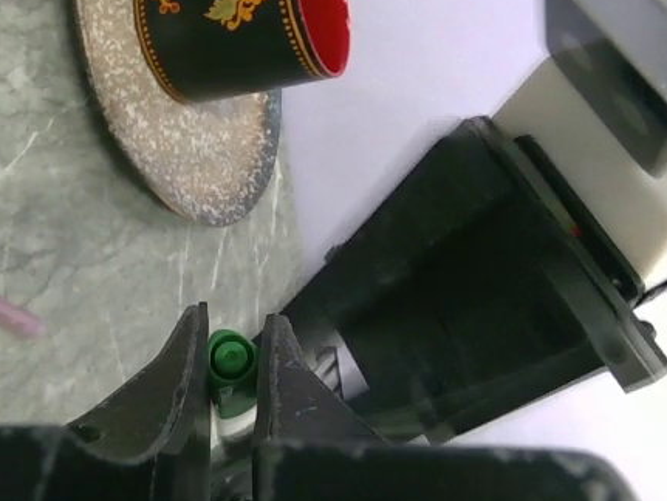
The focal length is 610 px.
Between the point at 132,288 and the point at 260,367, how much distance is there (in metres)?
0.291

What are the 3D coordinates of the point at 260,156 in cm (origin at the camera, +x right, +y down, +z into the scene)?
(-6.4, -8.2, 52.8)

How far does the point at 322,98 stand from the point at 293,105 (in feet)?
0.114

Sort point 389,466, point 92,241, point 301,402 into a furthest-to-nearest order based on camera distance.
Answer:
point 92,241 > point 301,402 > point 389,466

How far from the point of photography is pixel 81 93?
13.33 inches

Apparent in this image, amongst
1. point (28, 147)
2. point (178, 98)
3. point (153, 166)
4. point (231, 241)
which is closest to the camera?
point (28, 147)

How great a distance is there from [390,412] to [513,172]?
0.071 metres

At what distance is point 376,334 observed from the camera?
17.9 centimetres

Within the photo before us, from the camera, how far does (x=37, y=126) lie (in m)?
0.305

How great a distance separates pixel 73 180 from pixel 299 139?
0.365m

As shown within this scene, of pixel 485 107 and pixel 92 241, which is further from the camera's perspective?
pixel 485 107

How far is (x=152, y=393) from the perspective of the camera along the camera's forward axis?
90mm

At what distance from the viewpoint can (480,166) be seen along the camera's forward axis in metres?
0.153

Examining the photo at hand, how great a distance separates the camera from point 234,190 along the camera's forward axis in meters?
0.482

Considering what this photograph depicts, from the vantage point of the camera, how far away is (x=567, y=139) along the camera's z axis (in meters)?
0.158

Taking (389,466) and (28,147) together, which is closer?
(389,466)

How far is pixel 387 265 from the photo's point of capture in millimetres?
166

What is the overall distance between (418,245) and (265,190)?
42.2 cm

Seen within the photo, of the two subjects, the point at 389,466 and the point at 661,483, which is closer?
the point at 389,466

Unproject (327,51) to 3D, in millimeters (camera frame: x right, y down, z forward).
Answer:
(-5, -137, 419)

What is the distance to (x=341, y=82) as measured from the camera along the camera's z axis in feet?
2.111

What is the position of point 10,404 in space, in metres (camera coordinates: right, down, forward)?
(-0.157, 0.075, 0.279)

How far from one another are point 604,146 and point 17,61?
277 mm
